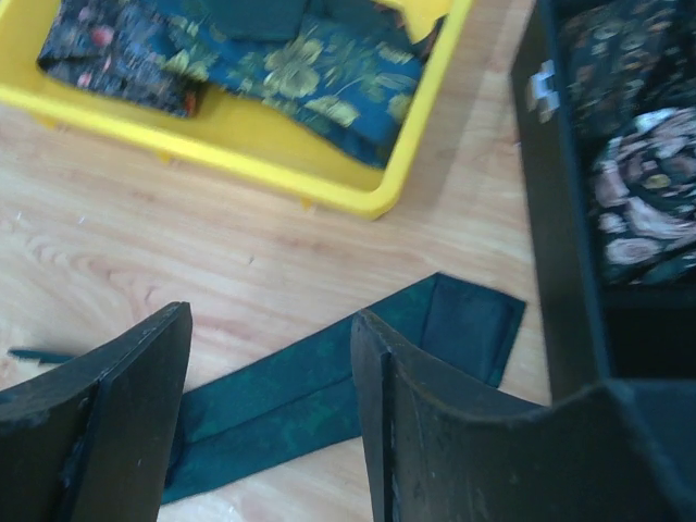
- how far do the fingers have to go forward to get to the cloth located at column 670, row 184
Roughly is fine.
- Approx. 9 centimeters.
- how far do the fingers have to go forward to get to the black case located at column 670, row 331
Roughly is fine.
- Approx. 4 centimeters.
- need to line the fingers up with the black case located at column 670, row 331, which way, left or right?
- Right.
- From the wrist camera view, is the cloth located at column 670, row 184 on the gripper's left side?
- No
